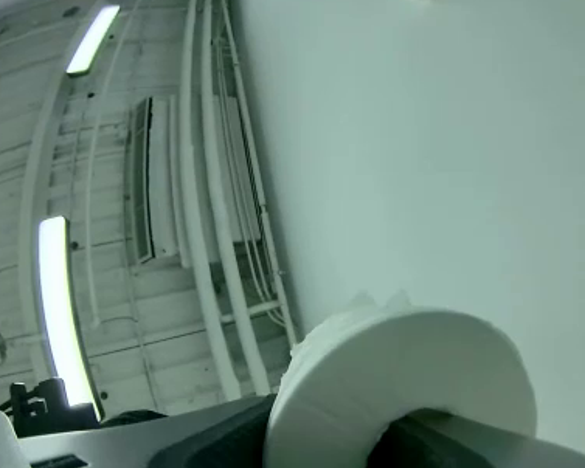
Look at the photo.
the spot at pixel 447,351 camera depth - 2 inches.
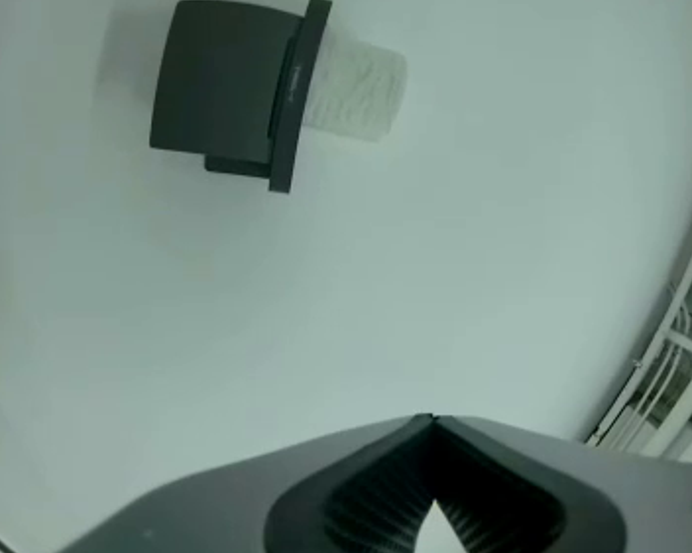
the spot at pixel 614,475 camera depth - 2 inches.
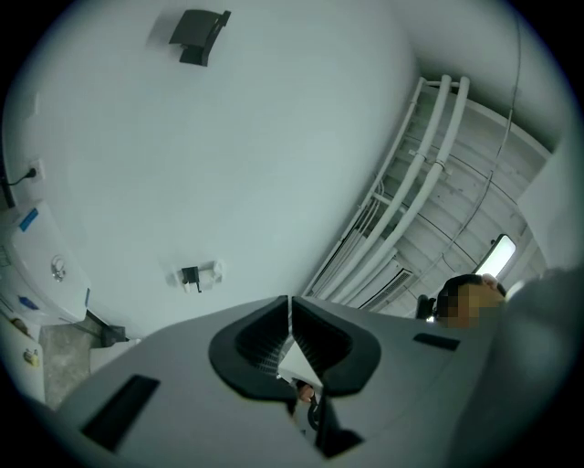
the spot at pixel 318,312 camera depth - 3 inches.
